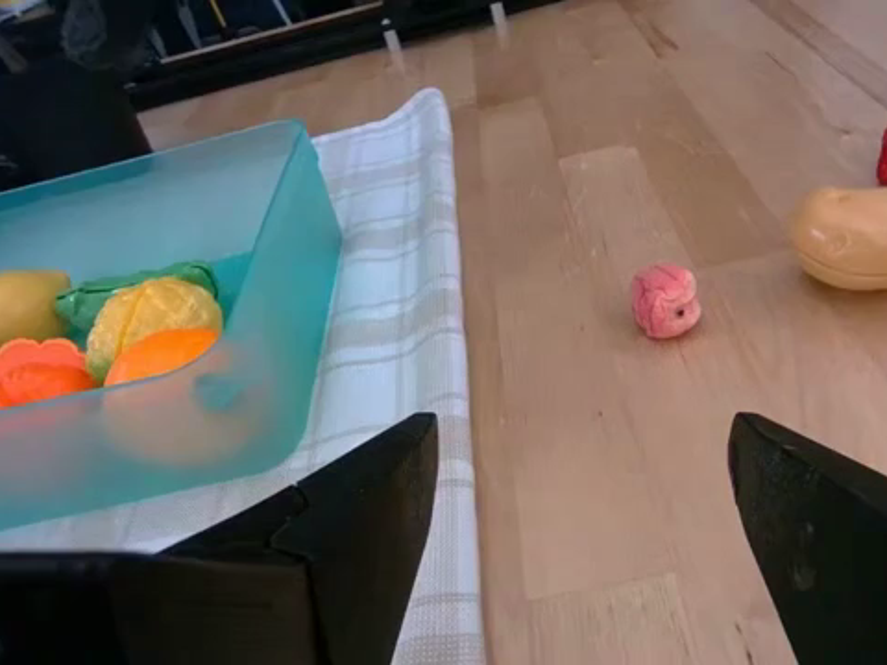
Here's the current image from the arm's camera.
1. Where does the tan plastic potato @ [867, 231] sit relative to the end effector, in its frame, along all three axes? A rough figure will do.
right: 11 cm, up: 2 cm, forward: 13 cm
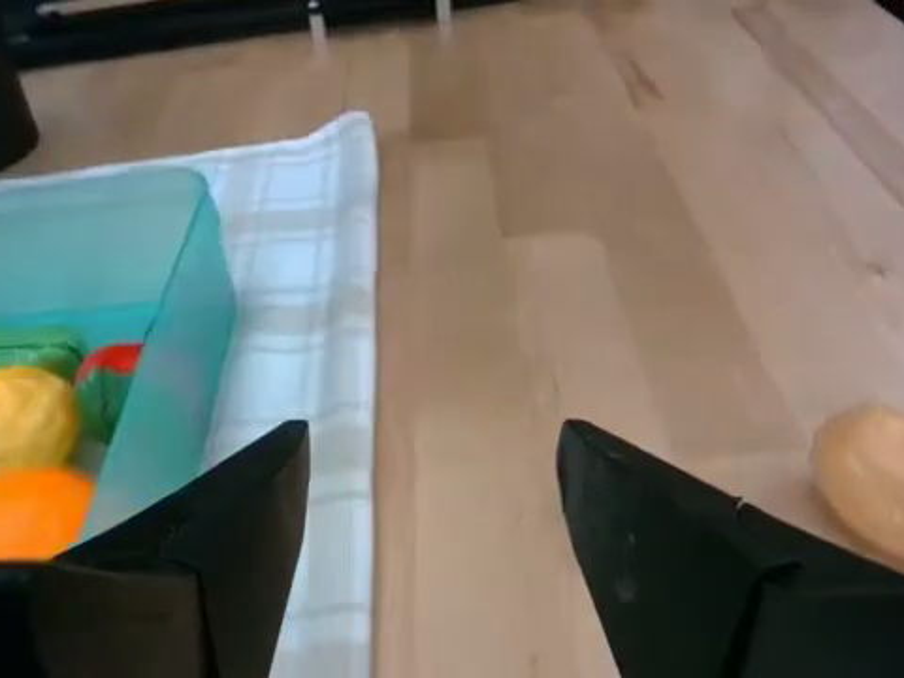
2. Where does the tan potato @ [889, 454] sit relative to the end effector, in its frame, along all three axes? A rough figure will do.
right: 14 cm, down: 3 cm, forward: 6 cm
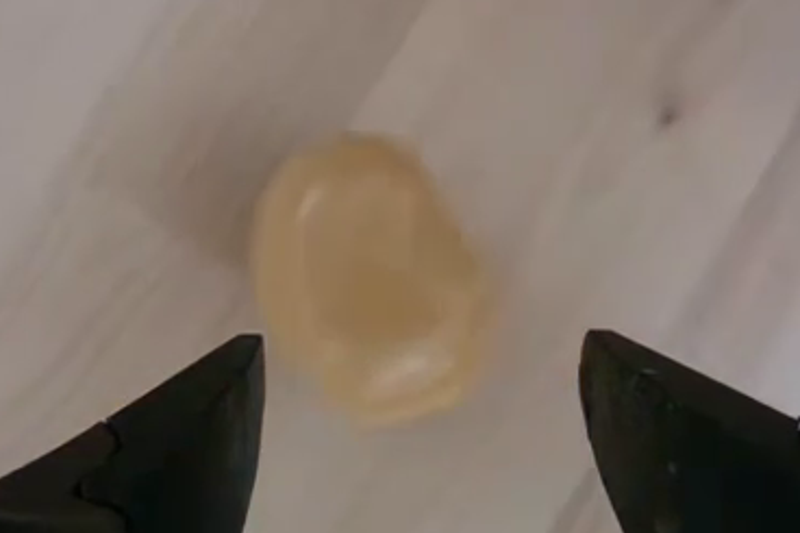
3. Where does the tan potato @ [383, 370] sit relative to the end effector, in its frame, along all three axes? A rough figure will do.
left: 0 cm, down: 2 cm, forward: 4 cm
